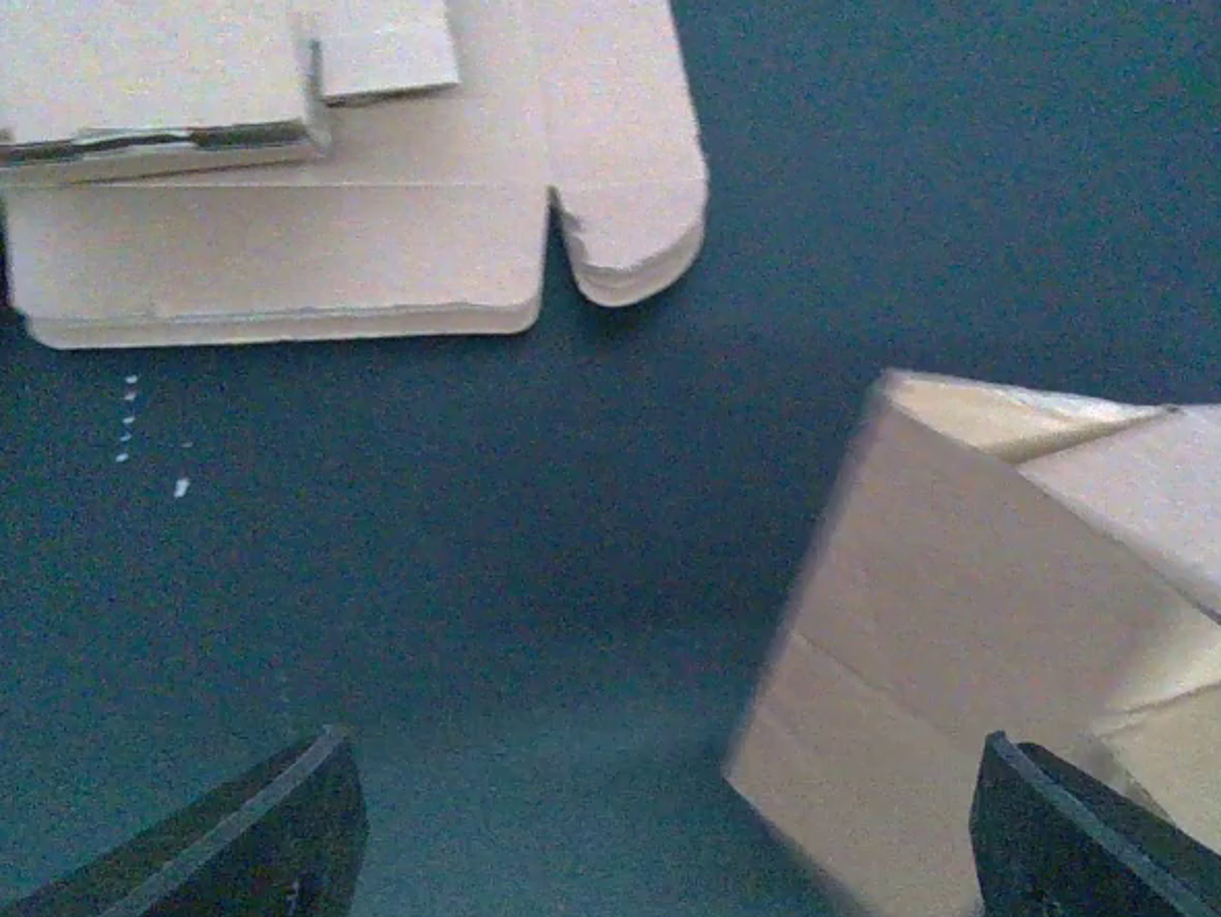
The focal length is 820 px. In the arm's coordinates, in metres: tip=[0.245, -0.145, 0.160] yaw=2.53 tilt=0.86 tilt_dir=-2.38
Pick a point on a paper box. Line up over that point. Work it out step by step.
Paper box: pixel (963, 609)
Spot straight below the gripper: (553, 814)
Error right in the picture ≈ 0.048 m
Error up in the picture ≈ 0.027 m
Picture right, in the arm's axes = (cos(yaw), sin(yaw)) = (cos(2.53), sin(2.53)) = (-0.819, 0.574)
Picture up, in the arm's axes = (-sin(yaw), cos(yaw)) = (-0.574, -0.819)
Move = error right * picture right + error up * picture up = 0.048 * (-0.819, 0.574) + 0.027 * (-0.574, -0.819) = (-0.055, 0.005) m
Target = tip + move = (0.245, -0.145) + (-0.055, 0.005) = (0.190, -0.140) m
Distance to move = sqrt((-0.055)^2 + 0.005^2) = 0.055 m
Lined up to begin with (within 0.02 m)? 0.055 >= 0.02, so no
